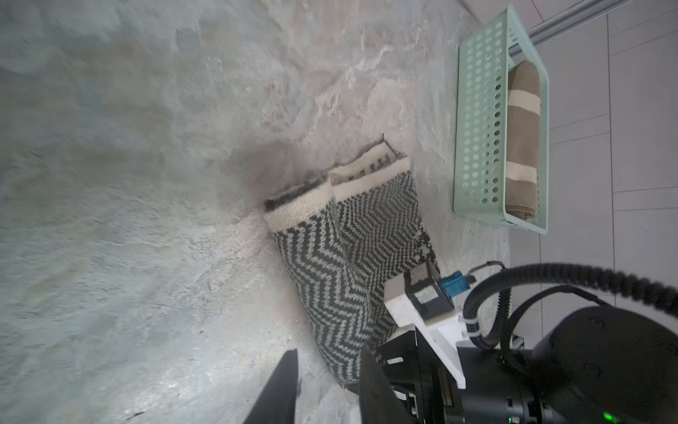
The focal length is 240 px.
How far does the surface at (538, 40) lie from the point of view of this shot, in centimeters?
About 57.8 cm.

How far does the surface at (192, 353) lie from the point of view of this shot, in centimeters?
About 18.5 cm.

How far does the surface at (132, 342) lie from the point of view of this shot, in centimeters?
About 16.3 cm.

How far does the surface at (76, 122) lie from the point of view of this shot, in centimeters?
About 15.1 cm.

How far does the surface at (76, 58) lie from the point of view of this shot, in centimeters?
About 15.2 cm.

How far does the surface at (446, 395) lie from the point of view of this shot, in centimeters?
About 20.3 cm.

